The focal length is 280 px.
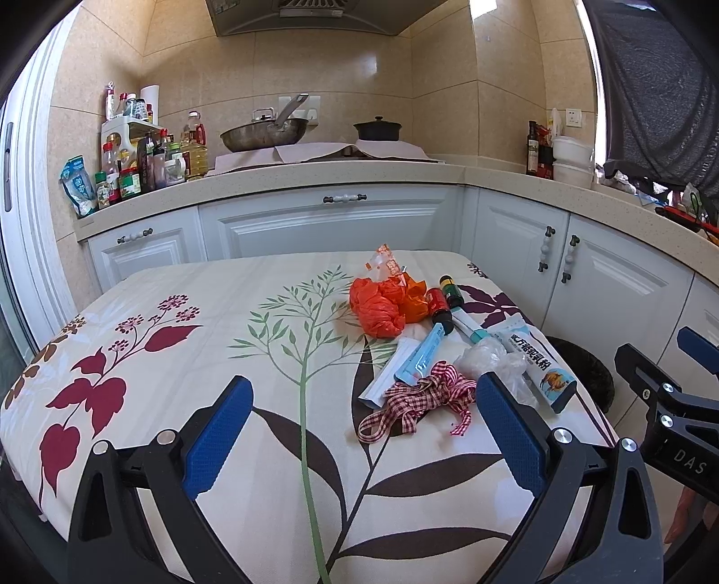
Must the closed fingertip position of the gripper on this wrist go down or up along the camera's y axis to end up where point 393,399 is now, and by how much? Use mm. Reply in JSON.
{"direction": "down", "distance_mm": 36}

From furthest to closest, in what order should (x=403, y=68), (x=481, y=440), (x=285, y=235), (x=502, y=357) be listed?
(x=403, y=68) → (x=285, y=235) → (x=502, y=357) → (x=481, y=440)

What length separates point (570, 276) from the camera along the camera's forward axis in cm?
52.0

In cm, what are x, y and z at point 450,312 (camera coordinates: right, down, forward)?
(9.7, 1.2, 29.5)

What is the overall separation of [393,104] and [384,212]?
0.791 meters

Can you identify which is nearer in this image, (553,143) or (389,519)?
(389,519)

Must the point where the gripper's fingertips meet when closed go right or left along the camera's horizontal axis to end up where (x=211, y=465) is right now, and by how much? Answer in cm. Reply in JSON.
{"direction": "left", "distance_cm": 5.0}

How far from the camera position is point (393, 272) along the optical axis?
0.391m

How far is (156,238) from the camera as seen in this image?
56.7 cm

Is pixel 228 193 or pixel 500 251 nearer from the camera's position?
pixel 228 193

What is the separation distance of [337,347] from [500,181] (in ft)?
2.212

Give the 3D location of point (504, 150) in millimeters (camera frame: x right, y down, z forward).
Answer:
(558, -597, 867)

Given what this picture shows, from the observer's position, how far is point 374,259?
0.386 meters

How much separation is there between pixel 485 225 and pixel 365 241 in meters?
0.381

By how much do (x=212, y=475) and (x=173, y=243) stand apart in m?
0.724

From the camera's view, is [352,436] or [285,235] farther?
[285,235]

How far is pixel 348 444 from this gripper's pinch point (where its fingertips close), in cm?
8.0

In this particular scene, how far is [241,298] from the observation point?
1.220 ft

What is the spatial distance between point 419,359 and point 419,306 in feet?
0.250

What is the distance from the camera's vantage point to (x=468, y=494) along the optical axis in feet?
0.438

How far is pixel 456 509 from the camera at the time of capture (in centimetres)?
12.6

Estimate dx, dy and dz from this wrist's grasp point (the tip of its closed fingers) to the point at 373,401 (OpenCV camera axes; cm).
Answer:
(0.8, 4.1, 6.9)

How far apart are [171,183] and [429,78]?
1158 mm

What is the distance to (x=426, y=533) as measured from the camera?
4.47 inches

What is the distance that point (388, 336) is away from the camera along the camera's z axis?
0.901 ft

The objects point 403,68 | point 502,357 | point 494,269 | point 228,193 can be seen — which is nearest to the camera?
point 502,357

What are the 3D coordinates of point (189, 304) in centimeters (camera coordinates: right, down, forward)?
(-26.4, 0.4, 35.9)
